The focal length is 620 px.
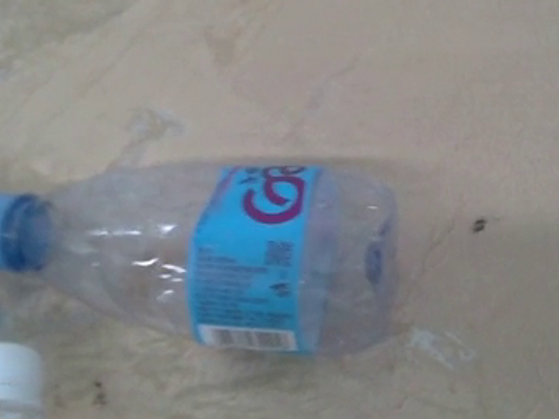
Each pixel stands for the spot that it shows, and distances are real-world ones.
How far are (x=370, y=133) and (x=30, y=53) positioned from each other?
0.688 ft

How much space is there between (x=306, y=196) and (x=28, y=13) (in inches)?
10.53

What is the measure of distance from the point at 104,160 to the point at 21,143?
5.1 centimetres

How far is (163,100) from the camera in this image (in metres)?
0.319

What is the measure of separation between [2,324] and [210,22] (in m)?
0.195

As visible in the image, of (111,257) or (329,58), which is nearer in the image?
(111,257)

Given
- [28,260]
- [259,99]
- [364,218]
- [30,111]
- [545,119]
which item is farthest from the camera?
[30,111]

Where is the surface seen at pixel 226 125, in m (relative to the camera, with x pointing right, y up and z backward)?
(-0.026, 0.041, -0.303)

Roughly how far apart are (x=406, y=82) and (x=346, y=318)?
0.464 ft

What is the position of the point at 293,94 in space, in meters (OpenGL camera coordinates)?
(0.007, 0.057, -0.306)

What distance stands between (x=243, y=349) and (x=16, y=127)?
182mm

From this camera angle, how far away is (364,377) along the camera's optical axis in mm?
224

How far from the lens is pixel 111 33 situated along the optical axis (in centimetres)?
35.7

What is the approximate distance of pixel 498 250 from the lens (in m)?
0.242

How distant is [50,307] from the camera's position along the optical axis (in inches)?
10.34

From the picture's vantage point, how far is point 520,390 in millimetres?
212

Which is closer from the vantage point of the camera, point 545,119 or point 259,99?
point 545,119

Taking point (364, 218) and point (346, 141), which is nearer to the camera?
point (364, 218)

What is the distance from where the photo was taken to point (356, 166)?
275 millimetres

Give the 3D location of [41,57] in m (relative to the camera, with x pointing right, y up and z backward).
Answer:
(-0.138, 0.088, -0.356)

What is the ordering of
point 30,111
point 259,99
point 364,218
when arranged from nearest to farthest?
point 364,218 < point 259,99 < point 30,111

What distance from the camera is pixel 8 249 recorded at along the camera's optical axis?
0.241 meters

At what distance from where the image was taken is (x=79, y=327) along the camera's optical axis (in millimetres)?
255
